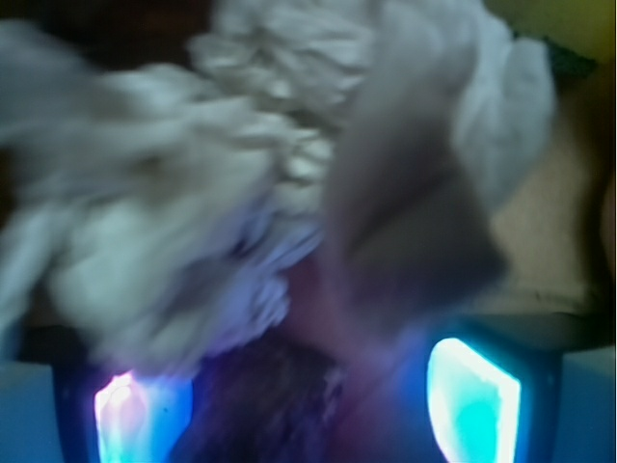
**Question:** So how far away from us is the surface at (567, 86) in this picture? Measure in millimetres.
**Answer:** Approximately 63 mm.

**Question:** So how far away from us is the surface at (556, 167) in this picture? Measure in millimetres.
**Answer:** Approximately 64 mm.

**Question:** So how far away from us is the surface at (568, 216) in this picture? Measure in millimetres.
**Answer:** Approximately 64 mm.

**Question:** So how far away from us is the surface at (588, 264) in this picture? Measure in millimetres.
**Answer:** Approximately 63 mm.

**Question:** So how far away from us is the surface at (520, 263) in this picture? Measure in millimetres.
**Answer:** Approximately 63 mm.

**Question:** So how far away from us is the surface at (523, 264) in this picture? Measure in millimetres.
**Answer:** Approximately 63 mm.

